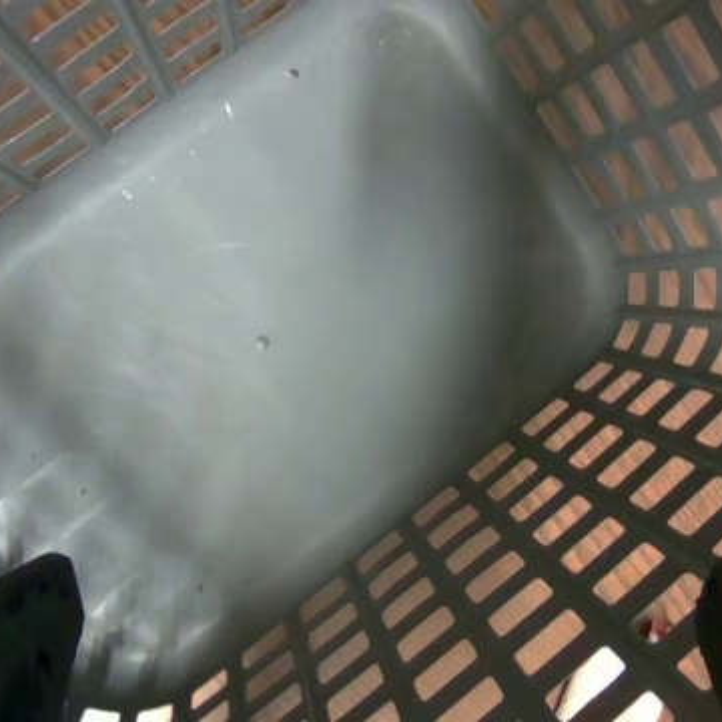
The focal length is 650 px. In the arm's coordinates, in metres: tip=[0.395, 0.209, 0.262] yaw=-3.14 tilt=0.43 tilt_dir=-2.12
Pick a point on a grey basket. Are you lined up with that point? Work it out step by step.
Grey basket: pixel (309, 247)
Where the gripper would land: (273, 392)
Gap right in the picture: about 0.017 m
Gap up in the picture: about 0.067 m
Picture right, in the arm's axes = (cos(yaw), sin(yaw)) = (cos(-3.14), sin(-3.14)) = (-1.000, -0.002)
Picture up, in the arm's axes = (-sin(yaw), cos(yaw)) = (0.002, -1.000)
Move = gap right * picture right + gap up * picture up = 0.017 * (-1.000, -0.002) + 0.067 * (0.002, -1.000) = (-0.017, -0.067) m
Goal = tip + move = (0.395, 0.209) + (-0.017, -0.067) = (0.378, 0.142) m
Distance to move = sqrt((-0.017)^2 + (-0.067)^2) = 0.069 m
Lined up (within 0.02 m)? 0.069 >= 0.02, so no
